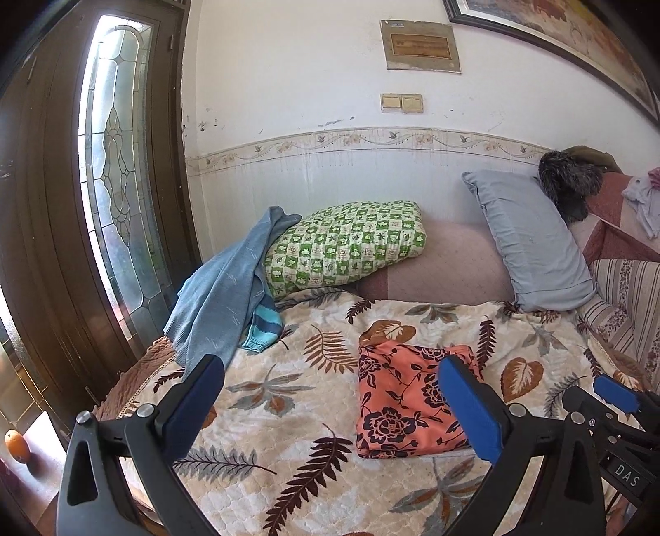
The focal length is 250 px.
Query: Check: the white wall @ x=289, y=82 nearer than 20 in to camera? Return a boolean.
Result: false
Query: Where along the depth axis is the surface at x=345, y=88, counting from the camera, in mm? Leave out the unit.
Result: 833
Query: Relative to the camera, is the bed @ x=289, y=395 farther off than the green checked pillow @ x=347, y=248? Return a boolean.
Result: false
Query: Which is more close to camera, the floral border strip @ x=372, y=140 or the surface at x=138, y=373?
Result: surface at x=138, y=373
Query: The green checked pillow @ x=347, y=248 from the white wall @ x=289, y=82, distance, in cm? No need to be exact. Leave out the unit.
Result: 84
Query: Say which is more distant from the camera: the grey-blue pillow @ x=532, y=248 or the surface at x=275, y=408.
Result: grey-blue pillow @ x=532, y=248
